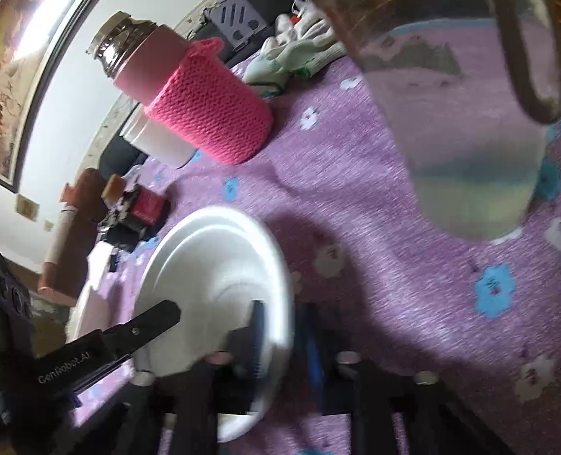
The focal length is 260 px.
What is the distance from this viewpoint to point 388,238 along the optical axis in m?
0.12

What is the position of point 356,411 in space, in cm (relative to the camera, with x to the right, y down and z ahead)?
(2.1, 5.0, 5.4)

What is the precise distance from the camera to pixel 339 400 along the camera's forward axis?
0.215 ft

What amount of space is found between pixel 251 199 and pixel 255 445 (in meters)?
0.17

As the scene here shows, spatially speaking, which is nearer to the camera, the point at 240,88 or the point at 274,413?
the point at 274,413

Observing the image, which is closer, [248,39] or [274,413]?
[274,413]

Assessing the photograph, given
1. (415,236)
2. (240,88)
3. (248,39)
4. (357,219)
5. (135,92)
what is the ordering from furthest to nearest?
1. (248,39)
2. (240,88)
3. (135,92)
4. (357,219)
5. (415,236)

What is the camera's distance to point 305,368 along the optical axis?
4.49 inches

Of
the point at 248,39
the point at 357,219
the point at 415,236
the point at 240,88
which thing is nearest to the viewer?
the point at 415,236

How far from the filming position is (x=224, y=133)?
8.04 inches

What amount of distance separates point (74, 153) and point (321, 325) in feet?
6.94

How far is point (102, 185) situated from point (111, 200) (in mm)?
1707

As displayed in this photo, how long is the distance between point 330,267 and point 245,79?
24.1 centimetres

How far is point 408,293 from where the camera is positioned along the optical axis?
3.99 inches

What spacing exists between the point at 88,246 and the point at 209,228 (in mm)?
1591

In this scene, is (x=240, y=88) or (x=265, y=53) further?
(x=265, y=53)

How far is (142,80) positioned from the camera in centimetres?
15.2

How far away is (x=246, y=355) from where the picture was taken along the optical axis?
81 millimetres

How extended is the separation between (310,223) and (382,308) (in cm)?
6.7

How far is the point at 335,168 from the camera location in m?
0.16

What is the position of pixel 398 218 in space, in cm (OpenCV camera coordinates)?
(5.9, -0.5, 12.0)

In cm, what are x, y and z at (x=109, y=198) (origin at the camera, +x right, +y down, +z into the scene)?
(-20.5, -3.7, 26.1)

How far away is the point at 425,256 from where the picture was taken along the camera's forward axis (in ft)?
0.34
